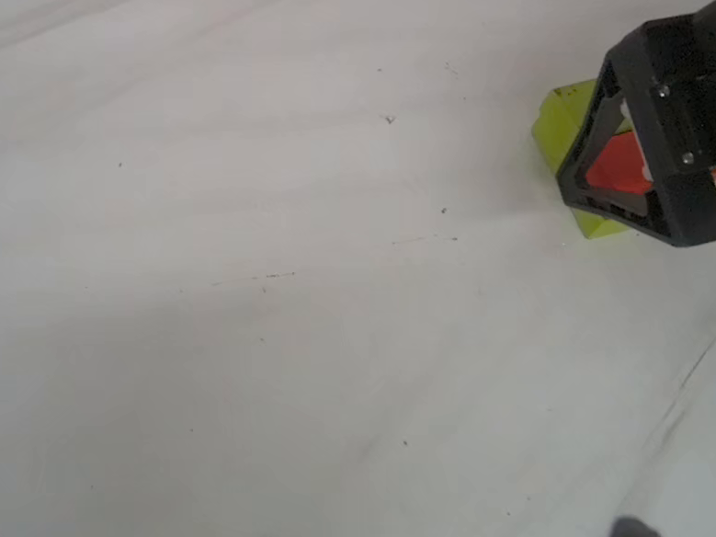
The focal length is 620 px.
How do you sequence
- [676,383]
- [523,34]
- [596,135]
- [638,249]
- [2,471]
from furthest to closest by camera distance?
1. [523,34]
2. [638,249]
3. [676,383]
4. [596,135]
5. [2,471]

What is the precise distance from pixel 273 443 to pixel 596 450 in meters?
0.12

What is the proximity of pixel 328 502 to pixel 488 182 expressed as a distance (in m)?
0.15

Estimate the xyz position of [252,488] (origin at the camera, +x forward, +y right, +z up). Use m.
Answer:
(0.226, -0.039, -0.072)

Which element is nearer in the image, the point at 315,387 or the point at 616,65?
the point at 616,65

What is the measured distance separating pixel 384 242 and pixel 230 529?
124 mm

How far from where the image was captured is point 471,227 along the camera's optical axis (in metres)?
0.29

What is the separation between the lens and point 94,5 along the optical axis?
0.30 m

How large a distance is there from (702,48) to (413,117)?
13.3cm

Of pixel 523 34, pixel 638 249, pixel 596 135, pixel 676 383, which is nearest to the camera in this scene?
pixel 596 135

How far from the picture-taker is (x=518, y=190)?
30.1 centimetres

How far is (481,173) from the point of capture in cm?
30.1

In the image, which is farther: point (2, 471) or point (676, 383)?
point (676, 383)

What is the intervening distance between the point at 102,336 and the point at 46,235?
0.05m

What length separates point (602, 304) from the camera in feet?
0.93

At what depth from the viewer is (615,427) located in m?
0.26

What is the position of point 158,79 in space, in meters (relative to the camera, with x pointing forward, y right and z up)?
(0.291, -0.099, 0.088)

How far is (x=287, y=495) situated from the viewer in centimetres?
22.7

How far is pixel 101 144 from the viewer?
0.888 feet

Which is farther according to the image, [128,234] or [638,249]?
[638,249]

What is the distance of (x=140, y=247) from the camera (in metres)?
0.25

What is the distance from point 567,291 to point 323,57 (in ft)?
0.52

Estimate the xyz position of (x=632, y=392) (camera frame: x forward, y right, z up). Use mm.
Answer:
(269, 110, -45)
